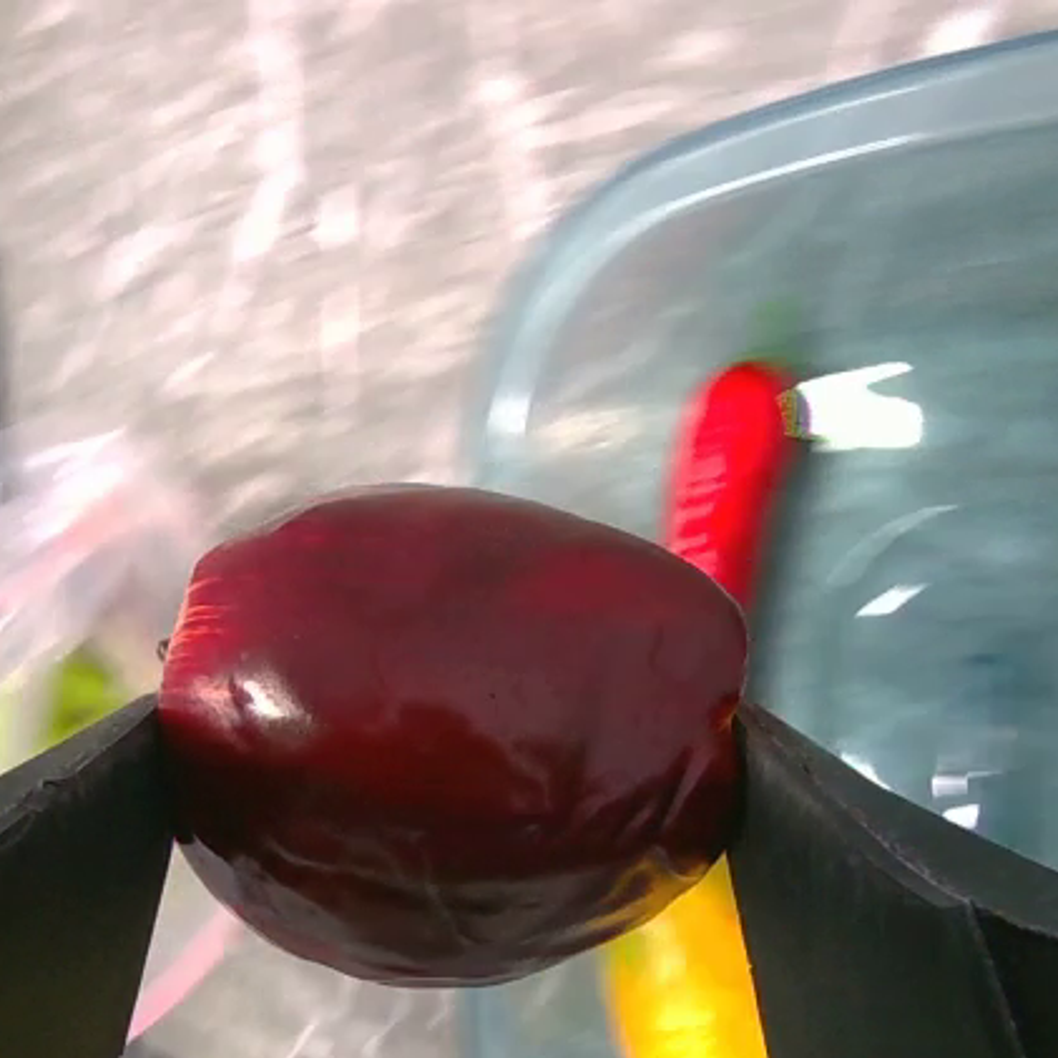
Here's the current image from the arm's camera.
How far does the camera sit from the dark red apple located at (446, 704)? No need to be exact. 11 centimetres
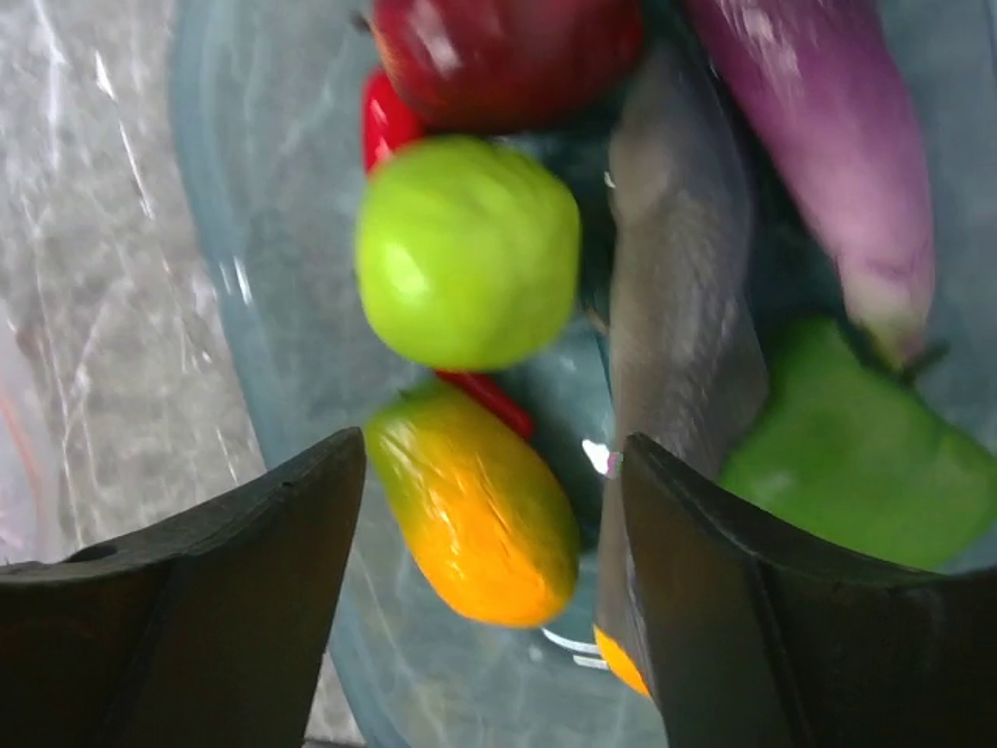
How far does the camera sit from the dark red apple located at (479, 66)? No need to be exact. 18 centimetres
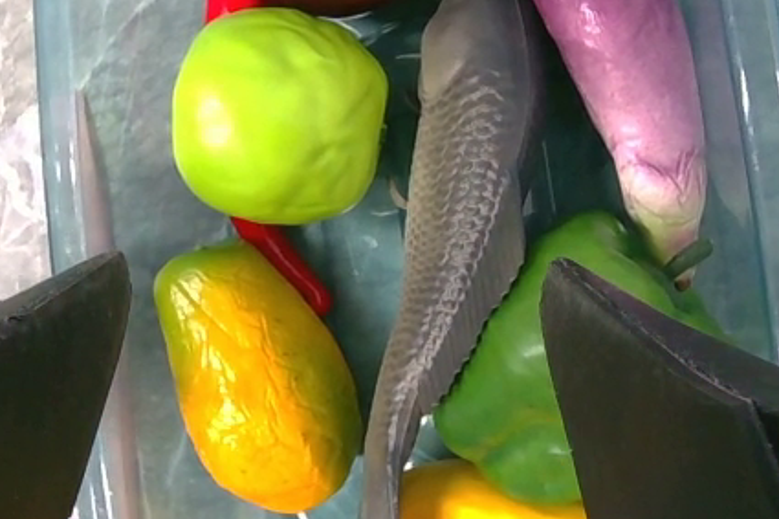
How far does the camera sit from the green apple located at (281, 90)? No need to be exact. 23 centimetres
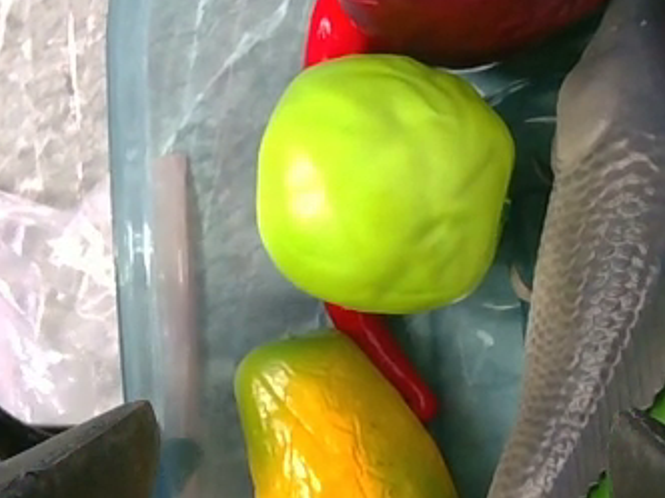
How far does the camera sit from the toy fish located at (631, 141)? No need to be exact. 20 centimetres
